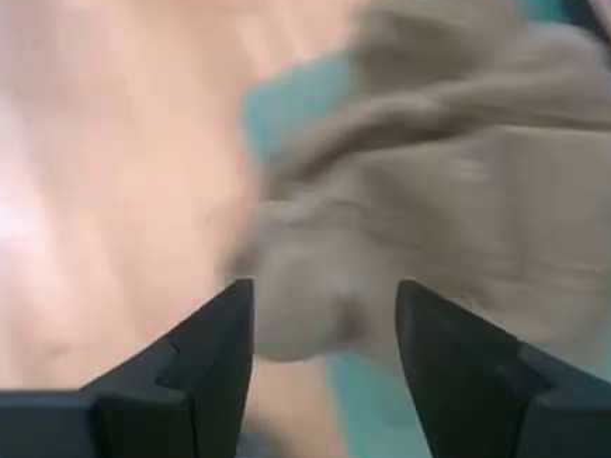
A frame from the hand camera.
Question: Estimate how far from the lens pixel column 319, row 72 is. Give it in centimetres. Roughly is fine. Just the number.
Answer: 29

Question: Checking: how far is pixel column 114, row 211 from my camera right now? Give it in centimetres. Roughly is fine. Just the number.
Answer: 39

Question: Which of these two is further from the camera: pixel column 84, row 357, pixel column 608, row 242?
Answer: pixel column 84, row 357

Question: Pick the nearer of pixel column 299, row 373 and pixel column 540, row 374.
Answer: pixel column 540, row 374

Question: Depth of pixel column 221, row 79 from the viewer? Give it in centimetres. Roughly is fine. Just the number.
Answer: 37

